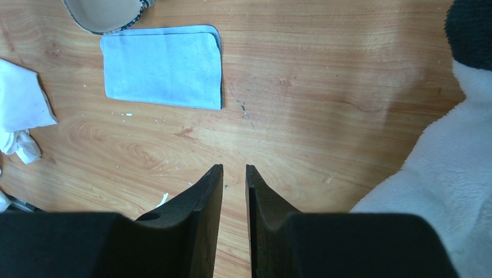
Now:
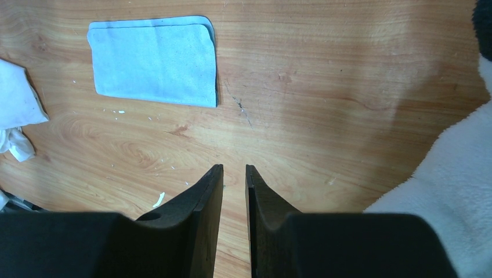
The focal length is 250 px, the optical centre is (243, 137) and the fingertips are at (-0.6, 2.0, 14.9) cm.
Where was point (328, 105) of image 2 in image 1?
[325, 108]
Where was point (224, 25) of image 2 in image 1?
[229, 33]
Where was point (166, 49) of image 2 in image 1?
[174, 55]
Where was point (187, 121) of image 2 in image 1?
[193, 123]
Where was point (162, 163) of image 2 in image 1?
[166, 164]
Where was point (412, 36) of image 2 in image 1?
[400, 44]
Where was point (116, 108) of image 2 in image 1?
[124, 110]
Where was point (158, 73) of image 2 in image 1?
[166, 77]
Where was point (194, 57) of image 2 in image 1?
[201, 63]
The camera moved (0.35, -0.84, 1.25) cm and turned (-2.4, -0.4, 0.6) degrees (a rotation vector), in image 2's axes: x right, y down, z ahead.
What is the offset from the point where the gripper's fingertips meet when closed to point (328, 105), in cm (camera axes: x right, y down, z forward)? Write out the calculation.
Same point in image 1: (325, 108)
Lens distortion: small
Without the rotation = (325, 108) rotated by (2.4, 0.4, -0.6) degrees = (327, 96)
Shift in y = 96 - 105 = -9 px, too small to triangulate
Depth by eye ≈ 16.9 cm
Right of the camera = (x - centre x) · depth / focal length = (328 - 243) · 16.9 / 250 = 5.7 cm
Down from the camera = (y - centre y) · depth / focal length = (105 - 137) · 16.9 / 250 = -2.2 cm
From the fingertips = (right, down, depth) - fingertips = (5.7, -2.2, 16.9) - (-0.6, 2.0, 14.9) = (6.3, -4.2, 2.0) cm
Between the fingers? no
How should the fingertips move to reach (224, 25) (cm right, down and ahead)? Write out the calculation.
Same point in image 1: (229, 33)
Lens distortion: small
Without the rotation = (229, 33) rotated by (2.4, 0.4, -0.6) degrees = (229, 21)
Shift in x = 229 - 224 = 5 px, too small to triangulate
Depth by eye ≈ 17.9 cm
Right of the camera = (x - centre x) · depth / focal length = (224 - 243) · 17.9 / 250 = -1.4 cm
Down from the camera = (y - centre y) · depth / focal length = (25 - 137) · 17.9 / 250 = -8.0 cm
From the fingertips = (right, down, depth) - fingertips = (-1.4, -8.0, 17.9) - (-0.6, 2.0, 14.9) = (-0.8, -10.0, 3.0) cm
Between the fingers? no
